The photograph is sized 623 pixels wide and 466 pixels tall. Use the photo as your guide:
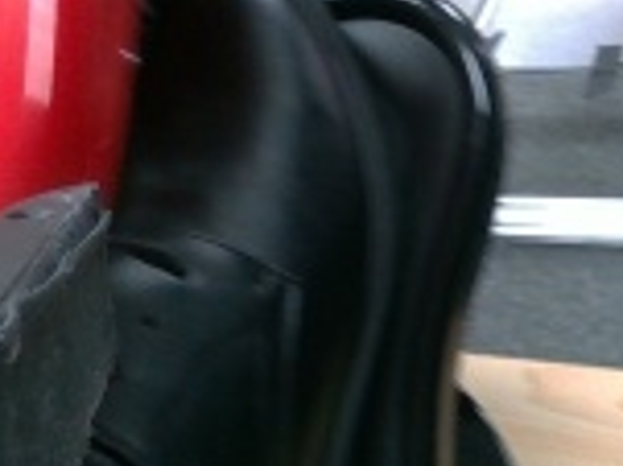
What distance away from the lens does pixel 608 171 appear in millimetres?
1464

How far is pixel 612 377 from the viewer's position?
44.4cm

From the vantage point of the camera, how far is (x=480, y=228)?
0.968ft

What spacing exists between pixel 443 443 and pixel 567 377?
0.19m

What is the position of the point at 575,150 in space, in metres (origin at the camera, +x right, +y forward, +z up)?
(0.454, 1.526, 0.143)

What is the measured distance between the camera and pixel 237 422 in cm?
24.2

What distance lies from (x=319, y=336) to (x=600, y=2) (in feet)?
5.54

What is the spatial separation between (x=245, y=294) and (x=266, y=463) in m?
0.05

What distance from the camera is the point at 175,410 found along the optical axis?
23.0cm

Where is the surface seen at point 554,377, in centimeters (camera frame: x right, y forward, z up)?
(12.4, 45.6, -7.3)

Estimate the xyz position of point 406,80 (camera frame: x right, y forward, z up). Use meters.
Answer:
(0.032, 0.303, 0.052)

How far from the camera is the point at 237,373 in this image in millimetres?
245

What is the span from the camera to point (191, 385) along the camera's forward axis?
236 mm

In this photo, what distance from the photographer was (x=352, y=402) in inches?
10.95

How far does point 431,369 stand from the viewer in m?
0.29

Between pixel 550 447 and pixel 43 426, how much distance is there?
1.267ft

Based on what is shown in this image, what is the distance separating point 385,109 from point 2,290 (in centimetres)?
23.6
